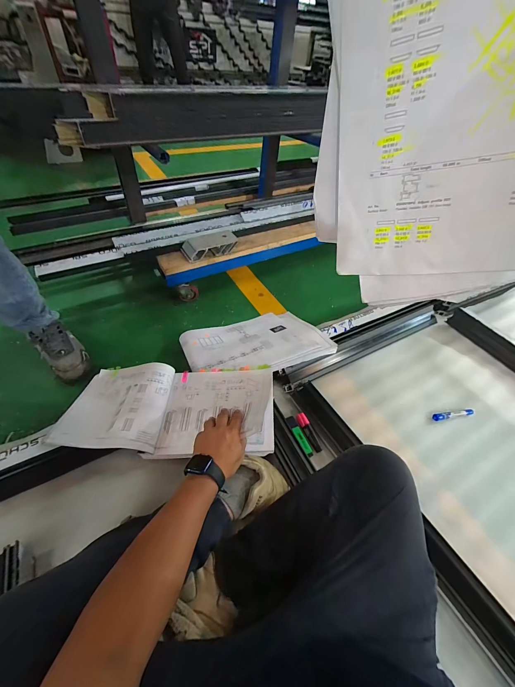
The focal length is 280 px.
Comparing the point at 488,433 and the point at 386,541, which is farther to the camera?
the point at 488,433

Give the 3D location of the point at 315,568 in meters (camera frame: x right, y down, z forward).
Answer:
(0.089, 0.346, 0.425)

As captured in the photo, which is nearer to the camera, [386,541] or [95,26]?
[386,541]

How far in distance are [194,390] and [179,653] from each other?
1.463 feet

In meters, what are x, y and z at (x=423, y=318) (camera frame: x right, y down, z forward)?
(0.632, -0.097, 1.056)

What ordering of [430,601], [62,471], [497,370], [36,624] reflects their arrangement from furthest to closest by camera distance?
[497,370]
[62,471]
[430,601]
[36,624]

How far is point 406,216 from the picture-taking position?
0.914 feet

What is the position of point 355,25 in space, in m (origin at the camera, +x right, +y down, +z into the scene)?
(0.082, -0.265, 0.231)

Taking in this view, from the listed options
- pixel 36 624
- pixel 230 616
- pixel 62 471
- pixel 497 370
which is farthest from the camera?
pixel 497 370

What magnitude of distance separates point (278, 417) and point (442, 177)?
613 mm

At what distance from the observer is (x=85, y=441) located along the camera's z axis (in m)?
0.602

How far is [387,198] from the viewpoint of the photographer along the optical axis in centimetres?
27.8

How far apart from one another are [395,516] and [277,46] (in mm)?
1414

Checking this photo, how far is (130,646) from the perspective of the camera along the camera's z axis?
30.3 centimetres

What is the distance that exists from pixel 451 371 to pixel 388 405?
0.930 feet

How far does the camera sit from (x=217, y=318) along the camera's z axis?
39.89 inches

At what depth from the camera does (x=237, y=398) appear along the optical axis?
66.7cm

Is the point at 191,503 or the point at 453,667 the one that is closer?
the point at 191,503

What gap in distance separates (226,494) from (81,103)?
0.951 metres

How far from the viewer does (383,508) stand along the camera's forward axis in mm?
459

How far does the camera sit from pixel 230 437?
52.9 cm

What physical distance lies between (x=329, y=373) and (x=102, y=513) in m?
0.675

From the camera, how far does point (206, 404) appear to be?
0.666 meters
